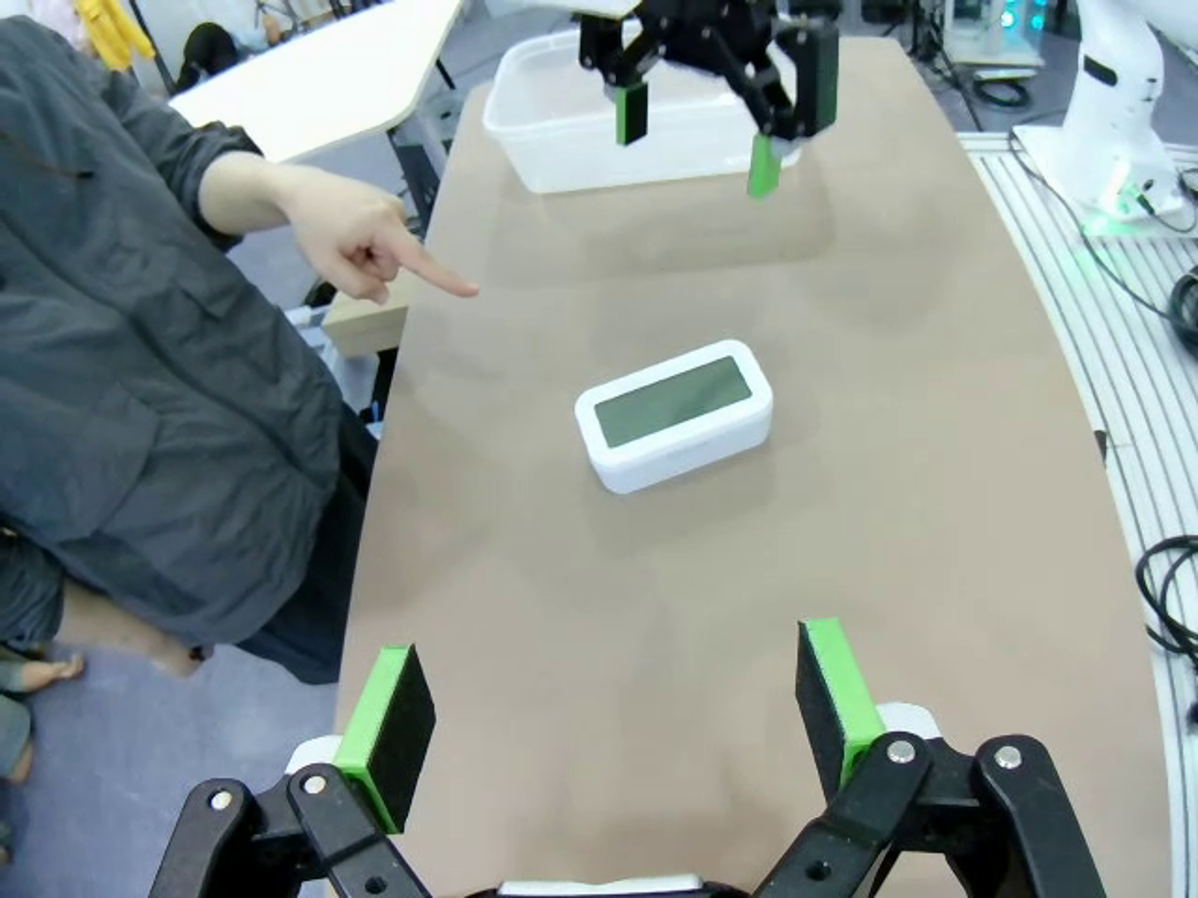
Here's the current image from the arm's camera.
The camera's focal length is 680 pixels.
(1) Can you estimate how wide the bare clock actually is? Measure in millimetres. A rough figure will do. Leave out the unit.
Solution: 82
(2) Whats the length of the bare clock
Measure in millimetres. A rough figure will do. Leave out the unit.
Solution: 135
